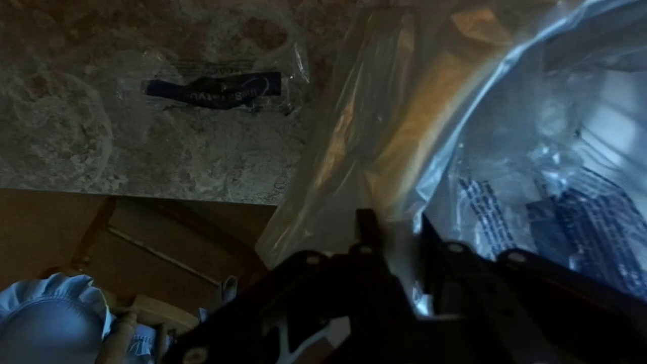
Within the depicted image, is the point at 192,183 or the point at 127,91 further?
the point at 192,183

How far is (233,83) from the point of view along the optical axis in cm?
37.0

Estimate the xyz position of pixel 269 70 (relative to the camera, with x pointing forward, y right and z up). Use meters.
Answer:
(0.370, -0.056, 0.114)

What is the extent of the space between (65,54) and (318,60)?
9.34 inches

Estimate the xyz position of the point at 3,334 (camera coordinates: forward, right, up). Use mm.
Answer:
(569, -494, -230)

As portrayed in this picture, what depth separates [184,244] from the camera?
3.269 ft

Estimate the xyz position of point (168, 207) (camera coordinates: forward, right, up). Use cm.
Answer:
(94.7, -40.3, -5.8)

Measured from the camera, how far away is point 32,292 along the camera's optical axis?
0.566 meters

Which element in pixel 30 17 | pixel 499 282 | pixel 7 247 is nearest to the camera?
pixel 499 282

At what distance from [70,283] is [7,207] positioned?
0.568 metres

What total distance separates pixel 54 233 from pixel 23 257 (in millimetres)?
116

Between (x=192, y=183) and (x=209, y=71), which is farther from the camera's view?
(x=192, y=183)

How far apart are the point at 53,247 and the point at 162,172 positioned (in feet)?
2.793

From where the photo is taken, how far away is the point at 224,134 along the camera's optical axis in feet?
1.277

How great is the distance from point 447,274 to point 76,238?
45.15 inches

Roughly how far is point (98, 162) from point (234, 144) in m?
0.142

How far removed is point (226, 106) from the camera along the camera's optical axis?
1.240ft

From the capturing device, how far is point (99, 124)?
1.227ft

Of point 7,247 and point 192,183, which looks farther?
point 7,247

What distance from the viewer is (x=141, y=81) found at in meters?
0.363

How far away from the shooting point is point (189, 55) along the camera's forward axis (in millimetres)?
359

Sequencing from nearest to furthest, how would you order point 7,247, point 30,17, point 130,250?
point 30,17 < point 130,250 < point 7,247

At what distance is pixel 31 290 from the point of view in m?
0.565
